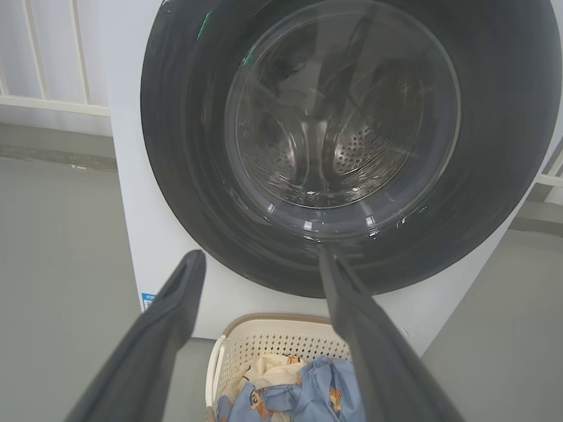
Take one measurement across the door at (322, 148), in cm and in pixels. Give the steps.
Actual span ≈ 46.2 cm
Edge pixels: (147, 148), (546, 148)
Span in the image = 546 − 147 = 399 px
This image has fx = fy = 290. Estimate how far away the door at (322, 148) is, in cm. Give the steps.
Distance = focal length × actual span / span in the image = 290 × 46.2 / 399 = 33.6 cm
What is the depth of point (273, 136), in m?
0.41
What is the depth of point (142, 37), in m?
0.32
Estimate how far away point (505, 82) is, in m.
0.30
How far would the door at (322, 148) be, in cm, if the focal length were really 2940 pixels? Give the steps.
Distance = focal length × actual span / span in the image = 2940 × 46.2 / 399 = 340.4 cm
